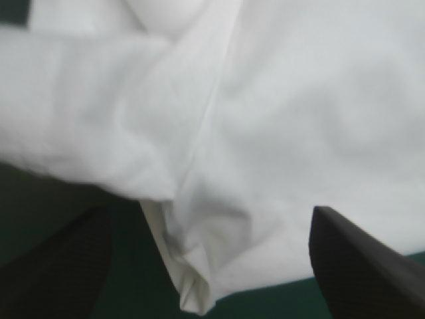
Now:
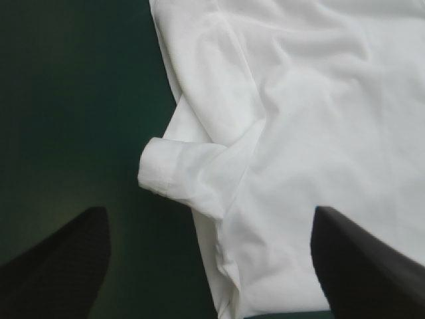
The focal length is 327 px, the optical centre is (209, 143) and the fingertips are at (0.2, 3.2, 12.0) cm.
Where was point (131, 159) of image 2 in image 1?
out of view
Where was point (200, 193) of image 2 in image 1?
[124, 161]
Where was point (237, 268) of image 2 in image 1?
[205, 252]
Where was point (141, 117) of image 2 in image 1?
out of view
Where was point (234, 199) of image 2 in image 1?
[193, 160]
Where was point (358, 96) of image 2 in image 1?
out of view
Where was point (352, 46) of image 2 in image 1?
out of view
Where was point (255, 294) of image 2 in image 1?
[232, 275]
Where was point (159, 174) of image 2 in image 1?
[15, 137]
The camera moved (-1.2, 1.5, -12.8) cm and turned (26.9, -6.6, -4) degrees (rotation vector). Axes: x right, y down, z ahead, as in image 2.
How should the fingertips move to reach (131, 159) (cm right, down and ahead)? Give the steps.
Same point in image 1: out of view, so can't triangulate
Depth ≈ 27.7 cm
Right of the camera = (x − centre x) × depth / focal length = (131 − 209) × 27.7 / 327 = -6.6 cm
Down from the camera = (y − centre y) × depth / focal length = (159 − 143) × 27.7 / 327 = 1.4 cm
Offset = (right, down, depth) − fingertips = (-6.6, 1.4, 27.7) − (0.2, 3.2, 12.0) = (-6.8, -1.8, 15.7) cm
Between the fingers? no
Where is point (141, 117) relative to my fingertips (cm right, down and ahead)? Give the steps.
Same point in image 1: out of view, so can't triangulate
Depth ≈ 28.3 cm
Right of the camera = (x − centre x) × depth / focal length = (141 − 209) × 28.3 / 327 = -5.9 cm
Down from the camera = (y − centre y) × depth / focal length = (117 − 143) × 28.3 / 327 = -2.3 cm
Offset = (right, down, depth) − fingertips = (-5.9, -2.3, 28.3) − (0.2, 3.2, 12.0) = (-6.1, -5.5, 16.3) cm
Between the fingers? no
